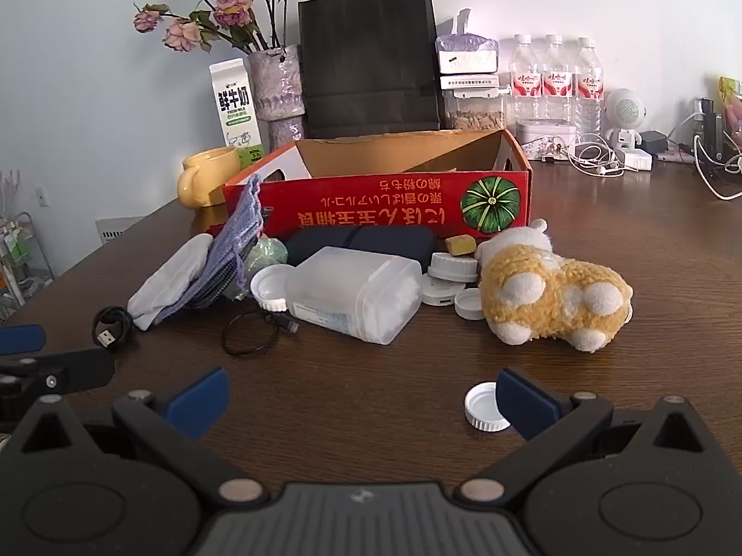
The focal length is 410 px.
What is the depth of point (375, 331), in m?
0.268
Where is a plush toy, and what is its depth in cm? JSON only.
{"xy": [551, 297], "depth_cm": 23.1}
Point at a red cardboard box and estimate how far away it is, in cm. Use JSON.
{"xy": [391, 206], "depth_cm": 40.3}
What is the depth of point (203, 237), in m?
0.378
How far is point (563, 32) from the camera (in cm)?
62.9
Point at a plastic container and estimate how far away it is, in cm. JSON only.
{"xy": [358, 294], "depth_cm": 26.5}
